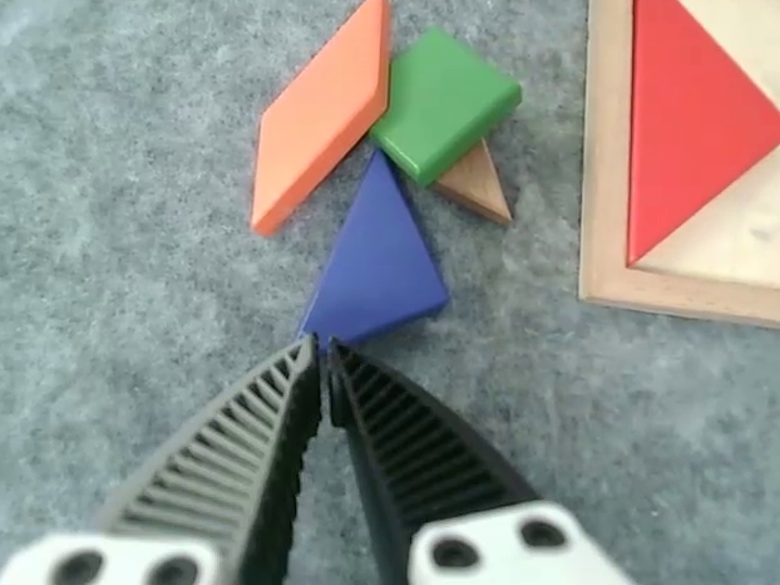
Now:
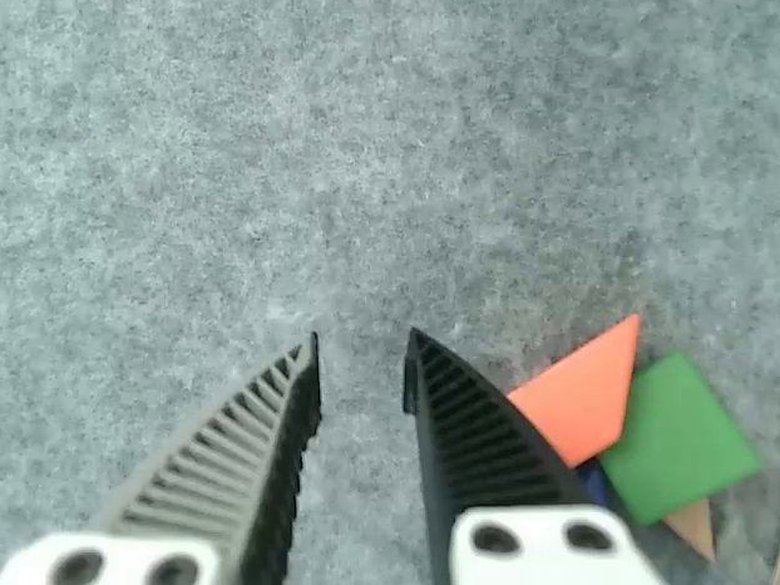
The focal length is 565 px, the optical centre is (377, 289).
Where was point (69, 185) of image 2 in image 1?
out of view
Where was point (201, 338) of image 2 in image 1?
out of view
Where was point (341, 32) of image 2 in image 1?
out of view
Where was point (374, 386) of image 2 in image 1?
[147, 125]
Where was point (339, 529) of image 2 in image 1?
[129, 270]
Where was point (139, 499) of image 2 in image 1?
on the gripper
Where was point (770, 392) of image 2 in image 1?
[541, 73]
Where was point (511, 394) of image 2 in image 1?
[282, 99]
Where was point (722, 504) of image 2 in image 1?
[514, 176]
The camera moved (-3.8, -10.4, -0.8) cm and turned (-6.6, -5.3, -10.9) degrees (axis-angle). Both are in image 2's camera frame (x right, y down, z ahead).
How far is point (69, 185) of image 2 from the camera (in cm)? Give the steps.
In image 1: out of view, so can't triangulate
Depth ≈ 17.2 cm
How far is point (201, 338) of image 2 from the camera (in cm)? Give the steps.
In image 1: out of view, so can't triangulate
Depth ≈ 16.8 cm
